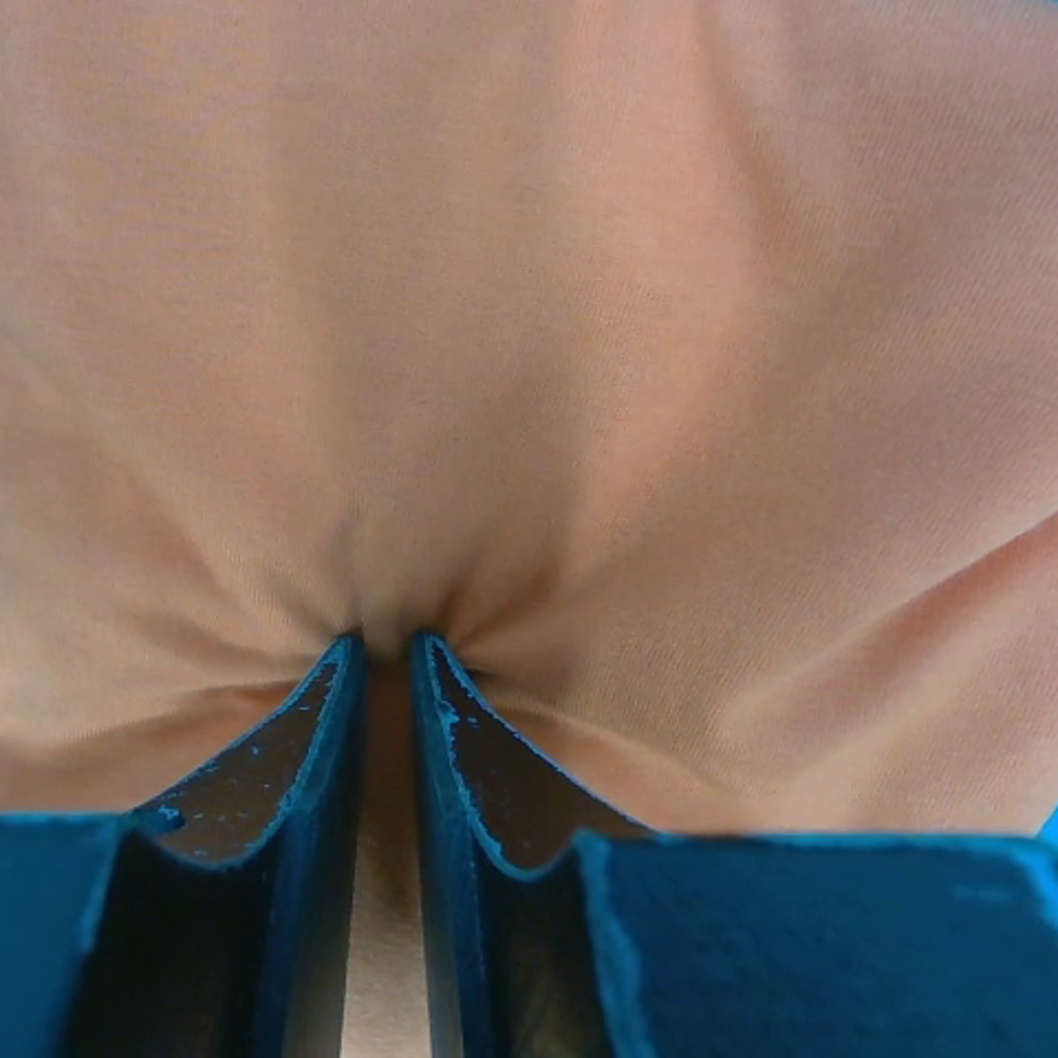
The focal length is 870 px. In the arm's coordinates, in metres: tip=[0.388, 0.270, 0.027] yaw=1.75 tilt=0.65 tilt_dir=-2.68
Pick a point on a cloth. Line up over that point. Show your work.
Cloth: at (644, 351)
Going straight down, the gripper lands at: (386, 653)
Error right in the image: about 0.038 m
Error up in the image: about 0.052 m
Image right, in the arm's axes = (cos(yaw), sin(yaw)) = (cos(1.75), sin(1.75)) = (-0.178, 0.984)
Image up, in the arm's axes = (-sin(yaw), cos(yaw)) = (-0.984, -0.178)
Move = error right * image right + error up * image up = 0.038 * (-0.178, 0.984) + 0.052 * (-0.984, -0.178) = (-0.058, 0.028) m
New position = tip + move = (0.388, 0.270) + (-0.058, 0.028) = (0.330, 0.298) m
Distance to move = sqrt((-0.058)^2 + 0.028^2) = 0.064 m
Lined up already (within 0.02 m)? 0.064 >= 0.02, so no
